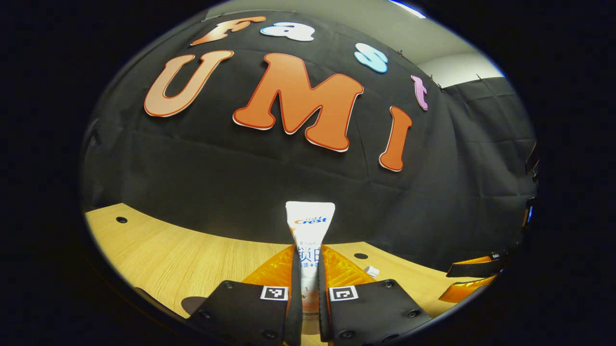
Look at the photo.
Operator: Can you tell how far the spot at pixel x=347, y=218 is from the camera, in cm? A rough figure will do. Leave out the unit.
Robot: 60
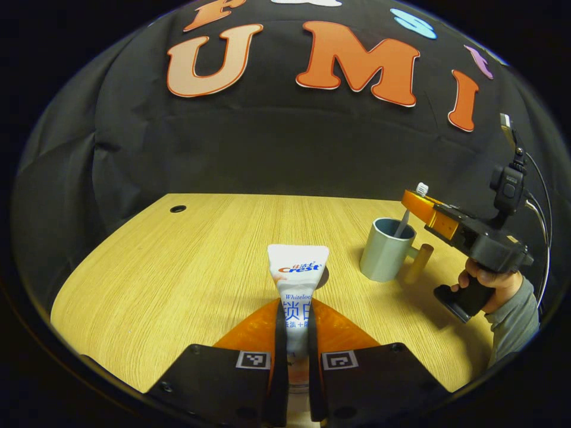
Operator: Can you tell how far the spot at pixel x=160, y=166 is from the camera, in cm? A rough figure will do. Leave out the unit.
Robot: 55
